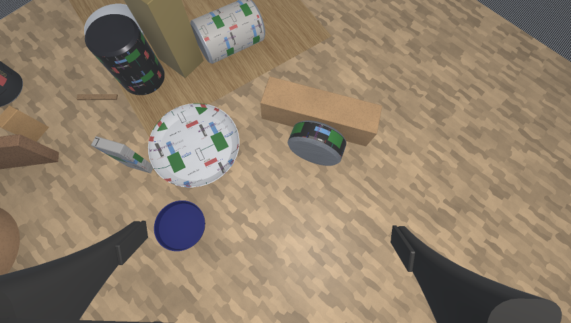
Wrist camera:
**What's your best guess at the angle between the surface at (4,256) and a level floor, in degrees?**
87

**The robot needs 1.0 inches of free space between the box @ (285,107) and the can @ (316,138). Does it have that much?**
No

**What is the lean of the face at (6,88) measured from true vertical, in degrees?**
0

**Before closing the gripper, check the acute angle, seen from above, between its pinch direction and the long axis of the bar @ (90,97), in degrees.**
3

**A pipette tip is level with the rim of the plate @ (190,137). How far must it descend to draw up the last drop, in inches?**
0.5

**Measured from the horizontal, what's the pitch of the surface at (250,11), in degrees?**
20

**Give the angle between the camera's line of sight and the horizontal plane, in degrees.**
72

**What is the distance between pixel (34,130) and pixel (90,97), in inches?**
3.8

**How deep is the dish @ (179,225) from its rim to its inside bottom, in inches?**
0.4

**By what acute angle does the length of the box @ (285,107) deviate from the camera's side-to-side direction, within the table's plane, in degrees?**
15

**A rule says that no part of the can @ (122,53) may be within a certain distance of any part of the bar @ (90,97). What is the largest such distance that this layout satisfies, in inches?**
0.6

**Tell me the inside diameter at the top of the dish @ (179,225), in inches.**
2.8

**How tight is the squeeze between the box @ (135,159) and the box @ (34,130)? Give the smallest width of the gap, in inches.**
6.0

